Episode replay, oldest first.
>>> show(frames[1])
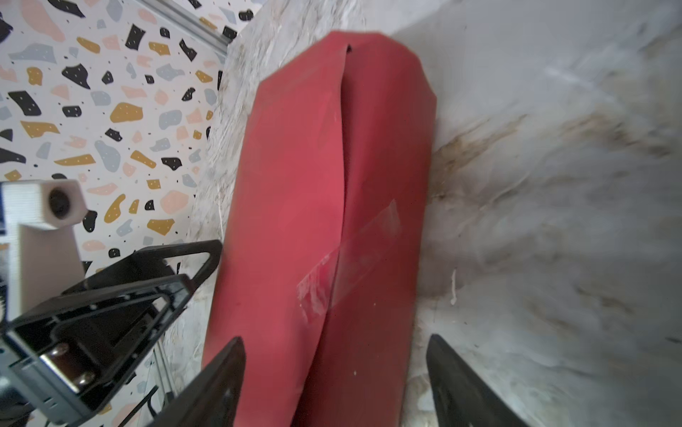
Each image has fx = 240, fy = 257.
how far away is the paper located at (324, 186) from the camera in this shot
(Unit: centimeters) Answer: approximately 11.0 centimetres
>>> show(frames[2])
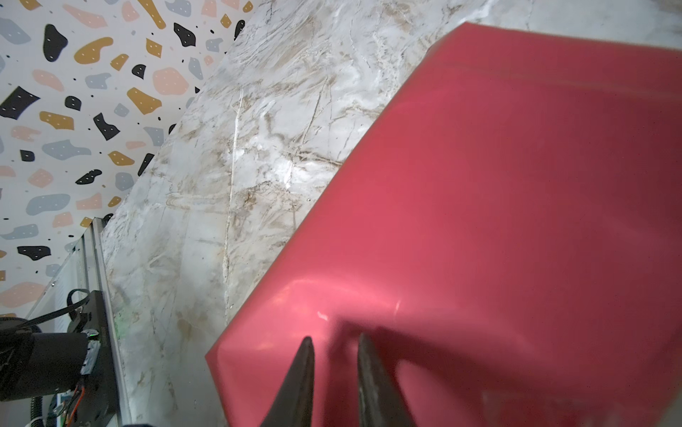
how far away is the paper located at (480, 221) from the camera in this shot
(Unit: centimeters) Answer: approximately 8.8 centimetres
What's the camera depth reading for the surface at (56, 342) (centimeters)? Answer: approximately 28.1 centimetres
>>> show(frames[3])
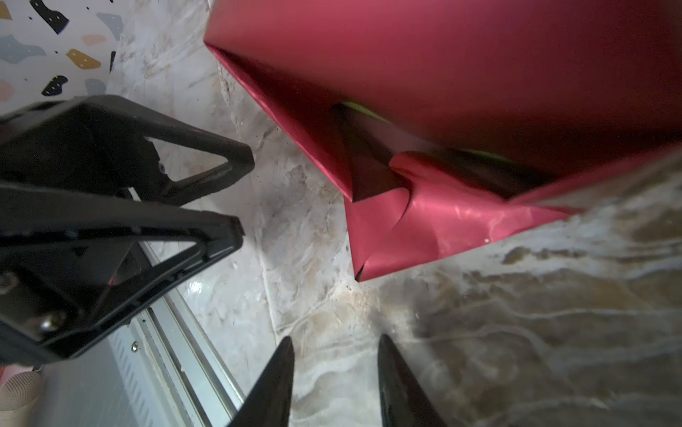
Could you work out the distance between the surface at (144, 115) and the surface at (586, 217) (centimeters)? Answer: approximately 20.1 centimetres
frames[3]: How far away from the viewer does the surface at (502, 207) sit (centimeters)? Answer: approximately 9.4 centimetres
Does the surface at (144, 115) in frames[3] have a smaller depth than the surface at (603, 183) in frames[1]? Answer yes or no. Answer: no
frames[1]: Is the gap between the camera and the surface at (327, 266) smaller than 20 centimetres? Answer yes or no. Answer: yes
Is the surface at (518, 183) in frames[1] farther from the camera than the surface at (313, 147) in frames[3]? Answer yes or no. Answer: yes
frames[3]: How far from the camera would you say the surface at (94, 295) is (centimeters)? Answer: approximately 9.6 centimetres
